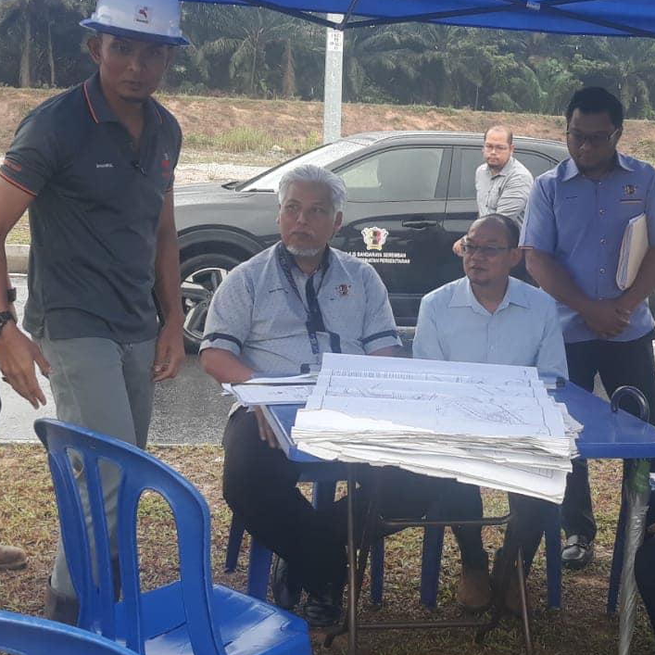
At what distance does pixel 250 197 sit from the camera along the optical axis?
27.4 ft

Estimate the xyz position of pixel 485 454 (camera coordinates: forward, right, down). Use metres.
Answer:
(2.44, 0.34, 0.27)

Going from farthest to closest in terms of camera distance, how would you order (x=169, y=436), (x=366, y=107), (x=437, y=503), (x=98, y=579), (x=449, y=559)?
1. (x=366, y=107)
2. (x=169, y=436)
3. (x=449, y=559)
4. (x=437, y=503)
5. (x=98, y=579)

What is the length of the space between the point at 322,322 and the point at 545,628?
4.06 feet

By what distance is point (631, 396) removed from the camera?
377 cm

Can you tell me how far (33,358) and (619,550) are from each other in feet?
6.71

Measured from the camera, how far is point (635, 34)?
4.92 metres

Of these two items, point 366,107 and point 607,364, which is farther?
point 366,107

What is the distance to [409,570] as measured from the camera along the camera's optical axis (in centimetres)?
428

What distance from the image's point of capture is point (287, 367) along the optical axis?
376 centimetres

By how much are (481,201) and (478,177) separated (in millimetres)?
251

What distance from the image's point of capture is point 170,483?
86.8 inches

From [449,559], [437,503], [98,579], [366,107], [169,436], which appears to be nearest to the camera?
[98,579]

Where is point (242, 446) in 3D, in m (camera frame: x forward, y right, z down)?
(3.45, -0.25, 0.35)

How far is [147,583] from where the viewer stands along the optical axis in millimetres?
4035

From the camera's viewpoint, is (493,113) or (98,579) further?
(493,113)

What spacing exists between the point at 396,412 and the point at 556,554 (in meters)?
1.57

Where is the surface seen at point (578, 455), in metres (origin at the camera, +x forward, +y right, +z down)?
(2.75, 0.60, 0.31)

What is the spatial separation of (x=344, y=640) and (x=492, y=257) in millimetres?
1292

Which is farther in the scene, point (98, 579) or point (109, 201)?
point (109, 201)

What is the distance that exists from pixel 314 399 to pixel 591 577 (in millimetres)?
2074

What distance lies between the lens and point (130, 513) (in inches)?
90.9

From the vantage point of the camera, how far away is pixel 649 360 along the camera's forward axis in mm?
4249
